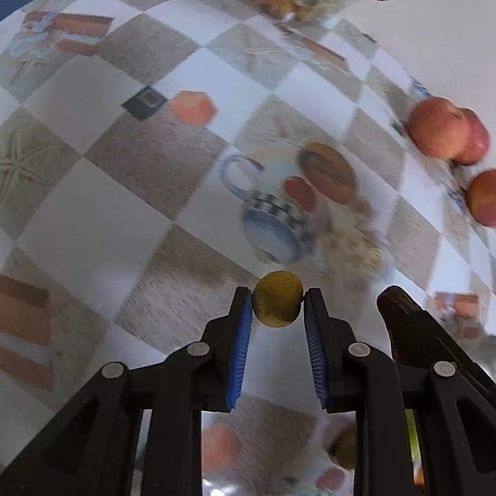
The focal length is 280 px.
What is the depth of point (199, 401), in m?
0.06
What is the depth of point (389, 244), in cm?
20.3
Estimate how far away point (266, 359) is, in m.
0.14
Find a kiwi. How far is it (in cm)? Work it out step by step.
Position in the image: (277, 299)
Edges: (278, 270), (278, 328)
Size in the image = 328 − 270 = 58 px
True size ≈ 2.6 cm
Depth = focal length × true size ÷ size in the image = 280 × 2.6 ÷ 58 = 12.6 cm
